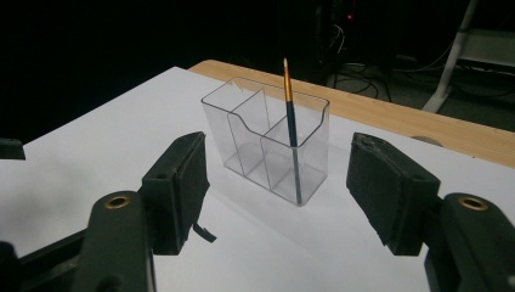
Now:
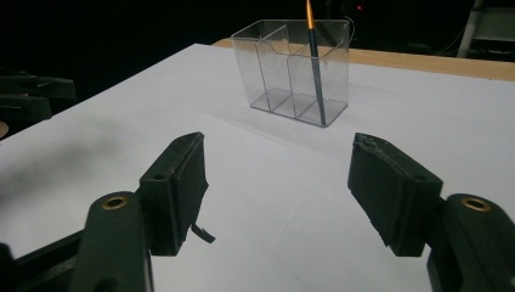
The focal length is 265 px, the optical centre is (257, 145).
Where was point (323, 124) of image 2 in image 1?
[299, 203]
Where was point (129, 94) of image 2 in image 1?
[97, 129]
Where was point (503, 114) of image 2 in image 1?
hidden
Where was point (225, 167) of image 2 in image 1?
[190, 250]
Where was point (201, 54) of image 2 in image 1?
[178, 80]
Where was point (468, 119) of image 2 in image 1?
hidden
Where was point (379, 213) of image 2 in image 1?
on the gripper
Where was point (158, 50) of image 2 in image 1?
[139, 60]
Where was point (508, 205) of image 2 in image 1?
out of view
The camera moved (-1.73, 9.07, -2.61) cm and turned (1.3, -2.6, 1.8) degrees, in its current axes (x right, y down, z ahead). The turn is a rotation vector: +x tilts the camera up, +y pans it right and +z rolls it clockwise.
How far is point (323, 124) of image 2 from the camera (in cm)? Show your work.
Match in image 1: (299, 203)
Lens distortion: small
With the camera's turn undone = (299, 203) rotated by (-1.3, 2.6, -1.8) degrees = (314, 208)
Disparity in y = 208 - 124 = 84 px
Pixels from centre = 208 - 145 = 63 px
Depth = (focal length · move down - pixels from centre · move ahead) / disparity = (265 · 9.07 - 63 · (-2.61)) / 84 = (2403.55 - (-164.43)) / 84 = 2567.98 / 84 = 30.6 cm
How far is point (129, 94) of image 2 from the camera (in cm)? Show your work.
Match in image 1: (97, 129)
Lens distortion: small
With the camera's turn undone = (97, 129) rotated by (-1.3, 2.6, -1.8) degrees = (113, 140)
Disparity in y = 140 - 94 = 46 px
Pixels from centre = 140 - 145 = -5 px
Depth = (focal length · move down - pixels from centre · move ahead) / disparity = (265 · 9.07 - (-5) · (-2.61)) / 46 = (2403.55 - 13.05) / 46 = 2390.5 / 46 = 52.0 cm
